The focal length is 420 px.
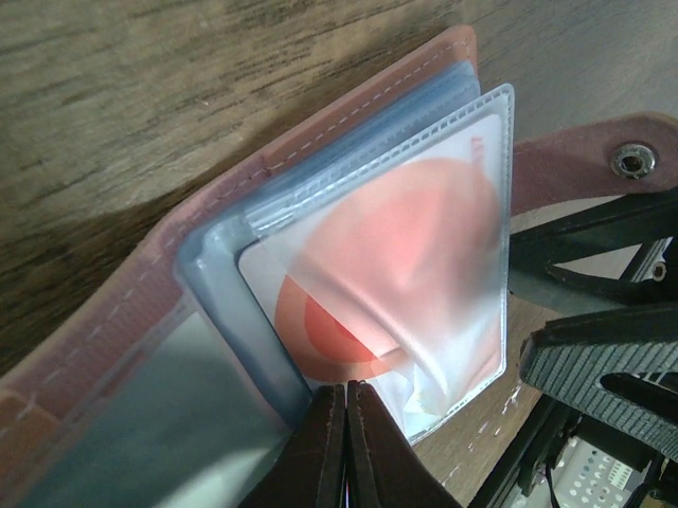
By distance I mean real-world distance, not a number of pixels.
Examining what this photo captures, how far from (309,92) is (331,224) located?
0.073ft

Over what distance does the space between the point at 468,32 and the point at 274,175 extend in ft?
0.191

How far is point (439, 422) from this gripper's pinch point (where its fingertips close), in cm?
3.9

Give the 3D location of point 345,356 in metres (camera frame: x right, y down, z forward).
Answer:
(0.001, 0.020, 0.083)

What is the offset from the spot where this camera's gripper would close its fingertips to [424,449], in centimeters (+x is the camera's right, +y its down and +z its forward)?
(3.2, 4.2, 7.1)

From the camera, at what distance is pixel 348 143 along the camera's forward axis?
6.9cm

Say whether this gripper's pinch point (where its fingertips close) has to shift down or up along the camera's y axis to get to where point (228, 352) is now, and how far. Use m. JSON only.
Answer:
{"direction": "up", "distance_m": 0.019}

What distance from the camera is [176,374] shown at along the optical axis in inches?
2.43

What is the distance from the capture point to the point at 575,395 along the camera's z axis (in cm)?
9.1

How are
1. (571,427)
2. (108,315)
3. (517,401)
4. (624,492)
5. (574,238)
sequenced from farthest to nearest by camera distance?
1. (624,492)
2. (571,427)
3. (517,401)
4. (574,238)
5. (108,315)

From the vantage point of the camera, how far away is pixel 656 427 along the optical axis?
89 mm

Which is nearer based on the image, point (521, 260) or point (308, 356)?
point (308, 356)

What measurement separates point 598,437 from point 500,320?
34.1cm

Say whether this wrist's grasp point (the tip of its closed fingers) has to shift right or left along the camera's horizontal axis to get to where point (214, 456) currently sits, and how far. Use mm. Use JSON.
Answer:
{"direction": "left", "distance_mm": 23}

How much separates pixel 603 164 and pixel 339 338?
0.078 metres

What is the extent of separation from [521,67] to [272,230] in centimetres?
9.5

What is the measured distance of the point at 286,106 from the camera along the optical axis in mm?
66

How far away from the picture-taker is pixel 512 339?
0.660 ft

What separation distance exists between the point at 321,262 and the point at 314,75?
0.031 metres

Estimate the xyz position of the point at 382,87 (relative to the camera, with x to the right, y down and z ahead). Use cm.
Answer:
(0.7, -3.2, 7.8)

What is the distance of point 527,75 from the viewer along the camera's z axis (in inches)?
4.71

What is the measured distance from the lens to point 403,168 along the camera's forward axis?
0.231ft

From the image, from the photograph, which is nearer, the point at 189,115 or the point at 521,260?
the point at 189,115

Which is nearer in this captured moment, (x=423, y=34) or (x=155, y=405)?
(x=155, y=405)

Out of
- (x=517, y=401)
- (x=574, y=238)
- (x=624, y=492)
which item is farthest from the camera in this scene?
(x=624, y=492)

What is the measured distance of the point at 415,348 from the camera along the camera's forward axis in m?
0.094

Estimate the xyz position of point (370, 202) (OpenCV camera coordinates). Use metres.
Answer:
(0.005, -0.009, 0.070)
